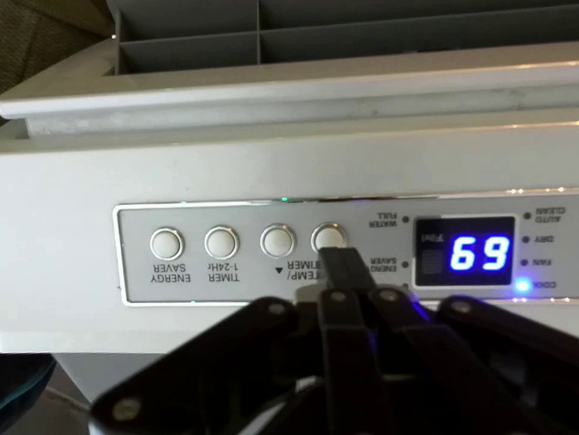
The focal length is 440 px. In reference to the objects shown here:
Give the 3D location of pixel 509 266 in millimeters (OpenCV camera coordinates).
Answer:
(93, 21, 195)

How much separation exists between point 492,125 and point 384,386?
137 millimetres

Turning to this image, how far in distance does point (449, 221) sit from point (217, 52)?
0.497 ft

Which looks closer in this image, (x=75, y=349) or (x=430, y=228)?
(x=430, y=228)

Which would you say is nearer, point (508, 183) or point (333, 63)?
point (508, 183)

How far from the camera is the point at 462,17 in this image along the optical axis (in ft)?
0.784

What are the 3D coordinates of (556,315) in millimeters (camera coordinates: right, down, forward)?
(115, 42, 199)

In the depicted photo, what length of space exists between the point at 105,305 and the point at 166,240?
0.046 meters

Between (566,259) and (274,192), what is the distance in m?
0.126

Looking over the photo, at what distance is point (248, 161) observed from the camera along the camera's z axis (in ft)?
0.633

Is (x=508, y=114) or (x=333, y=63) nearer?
(x=508, y=114)

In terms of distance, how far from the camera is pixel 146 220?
0.200 metres

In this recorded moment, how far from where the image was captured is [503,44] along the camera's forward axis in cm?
24.5

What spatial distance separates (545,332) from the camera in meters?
0.113

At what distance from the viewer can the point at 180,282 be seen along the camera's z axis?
0.205 metres

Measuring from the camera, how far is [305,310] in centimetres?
13.0

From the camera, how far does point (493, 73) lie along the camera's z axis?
7.53 inches

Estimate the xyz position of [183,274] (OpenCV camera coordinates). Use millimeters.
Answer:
(-50, 27, 204)

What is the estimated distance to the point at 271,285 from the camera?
0.664 ft

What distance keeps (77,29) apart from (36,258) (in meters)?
0.222

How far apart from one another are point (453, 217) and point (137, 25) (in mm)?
203
